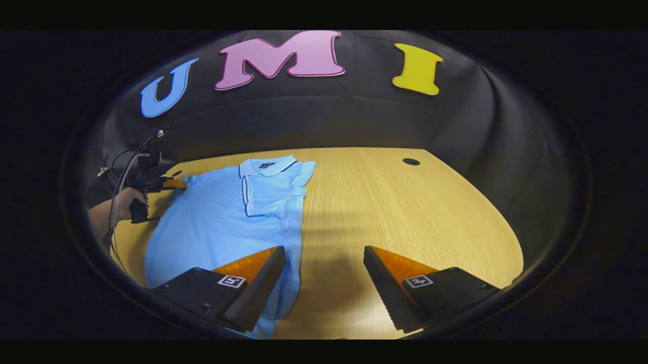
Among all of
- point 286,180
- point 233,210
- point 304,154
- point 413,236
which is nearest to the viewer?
point 413,236

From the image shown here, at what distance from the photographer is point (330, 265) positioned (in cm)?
17.6

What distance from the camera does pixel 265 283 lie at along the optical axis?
3.22 inches

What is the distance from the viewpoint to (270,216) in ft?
0.83

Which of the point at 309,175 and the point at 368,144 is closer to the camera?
the point at 309,175

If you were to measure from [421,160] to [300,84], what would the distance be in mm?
483

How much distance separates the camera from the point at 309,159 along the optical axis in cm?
45.2

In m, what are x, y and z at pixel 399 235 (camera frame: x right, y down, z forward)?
(0.115, 0.072, 0.206)

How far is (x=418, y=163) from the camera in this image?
16.57 inches

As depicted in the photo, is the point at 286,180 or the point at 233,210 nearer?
the point at 233,210

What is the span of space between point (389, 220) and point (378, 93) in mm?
422

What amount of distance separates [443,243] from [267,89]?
596 mm

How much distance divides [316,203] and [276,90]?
39.5 centimetres

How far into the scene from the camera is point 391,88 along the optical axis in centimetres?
31.8

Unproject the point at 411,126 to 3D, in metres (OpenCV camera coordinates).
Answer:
(0.327, -0.287, 0.443)

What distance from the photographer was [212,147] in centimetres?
48.9

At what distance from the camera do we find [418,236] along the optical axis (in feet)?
0.65

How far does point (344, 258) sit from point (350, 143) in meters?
0.47

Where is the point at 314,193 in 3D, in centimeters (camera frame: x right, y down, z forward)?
(-2.0, -0.2, 30.8)

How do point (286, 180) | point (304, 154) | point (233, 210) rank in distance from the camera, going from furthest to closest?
point (304, 154) > point (286, 180) > point (233, 210)

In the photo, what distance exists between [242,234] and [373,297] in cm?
22.2

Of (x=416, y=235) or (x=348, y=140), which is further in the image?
(x=348, y=140)

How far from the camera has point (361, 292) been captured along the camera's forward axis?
137 mm
